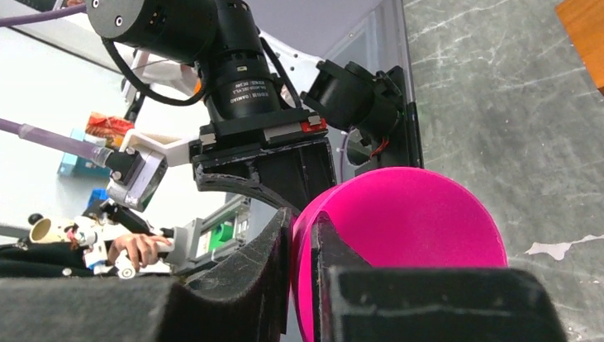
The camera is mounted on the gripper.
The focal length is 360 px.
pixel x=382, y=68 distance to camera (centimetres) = 61.8
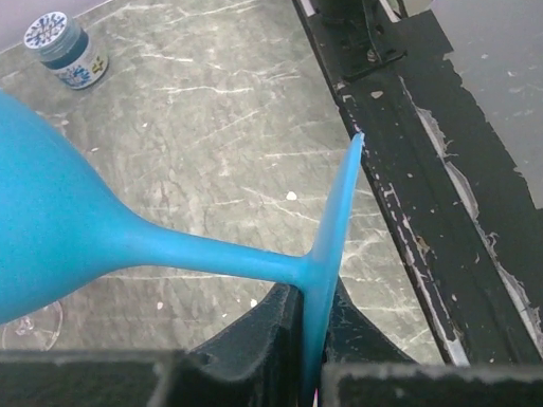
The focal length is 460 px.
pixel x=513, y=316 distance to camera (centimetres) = 31.6
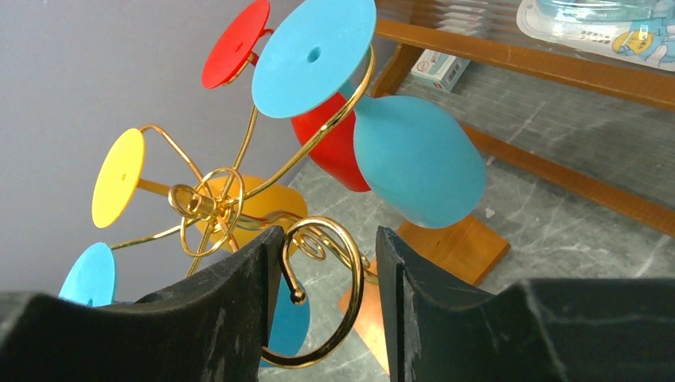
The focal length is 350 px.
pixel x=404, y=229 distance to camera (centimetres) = 46.5
